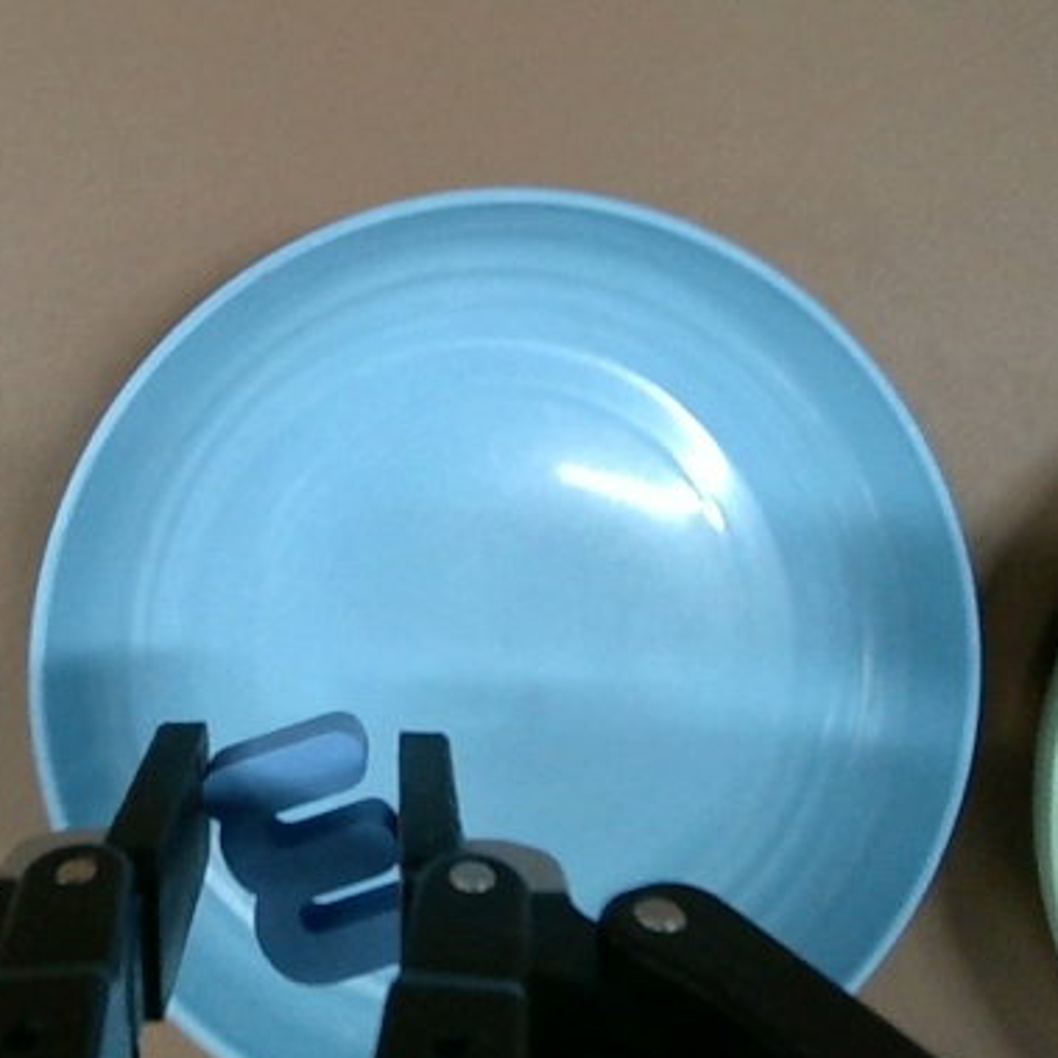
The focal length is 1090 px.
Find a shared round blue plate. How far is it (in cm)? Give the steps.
Position in the image: (523, 473)
Opposite edges: (82, 460), (979, 644)
Span in the image = sqrt((979 - 82)^2 + (644 - 460)^2) = 916 px
True span: about 18.7 cm
Depth = focal length * true span / span in the image = 1090 * 18.7 / 916 = 22.3 cm
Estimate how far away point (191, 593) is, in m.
0.233
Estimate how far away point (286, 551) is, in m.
0.236
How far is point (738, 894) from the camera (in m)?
0.238
